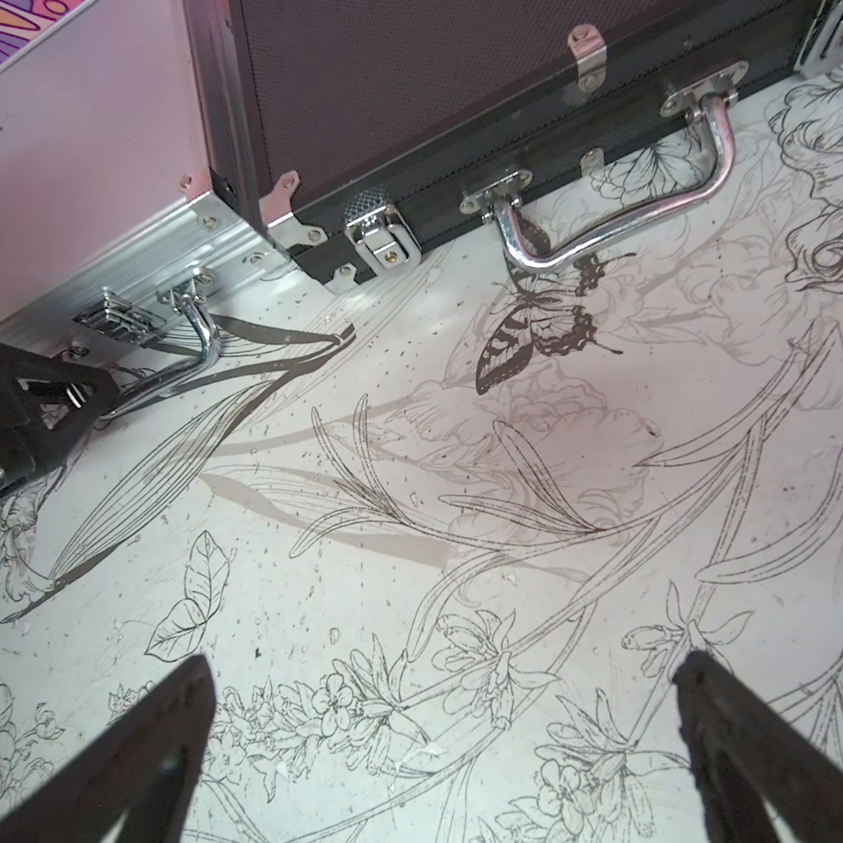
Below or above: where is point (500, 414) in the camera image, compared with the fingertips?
above
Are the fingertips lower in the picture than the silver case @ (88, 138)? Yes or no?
yes
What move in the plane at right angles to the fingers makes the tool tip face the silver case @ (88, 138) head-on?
left: 0.214 m and up: 0.099 m
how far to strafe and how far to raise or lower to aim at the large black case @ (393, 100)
left: 0.025 m and up: 0.110 m
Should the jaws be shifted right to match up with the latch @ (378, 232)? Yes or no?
no
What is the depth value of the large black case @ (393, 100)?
roughly 0.211 m
